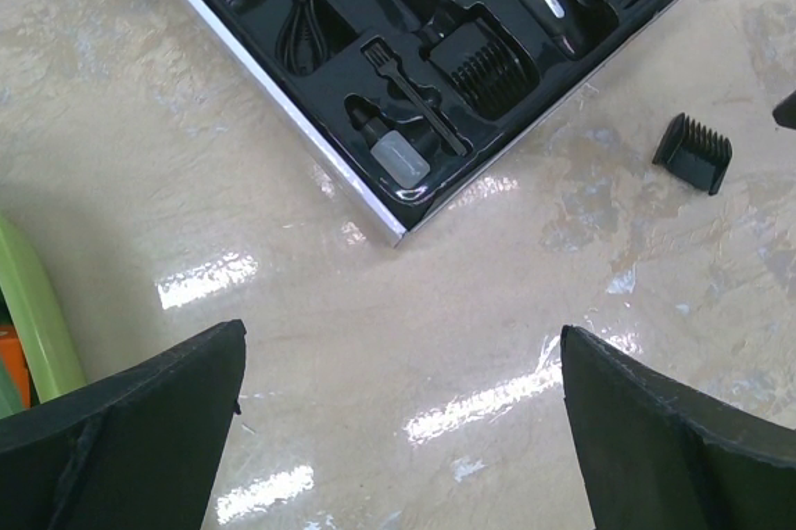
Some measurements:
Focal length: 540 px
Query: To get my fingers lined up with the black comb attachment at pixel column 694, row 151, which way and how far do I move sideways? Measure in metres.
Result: right: 0.194m
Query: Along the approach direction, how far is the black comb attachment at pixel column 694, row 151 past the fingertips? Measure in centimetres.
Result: 21.6cm
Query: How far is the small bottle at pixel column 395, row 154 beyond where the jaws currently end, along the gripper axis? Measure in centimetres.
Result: 15.7cm
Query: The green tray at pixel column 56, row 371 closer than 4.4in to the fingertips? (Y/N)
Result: N
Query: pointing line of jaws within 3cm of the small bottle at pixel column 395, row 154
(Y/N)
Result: N
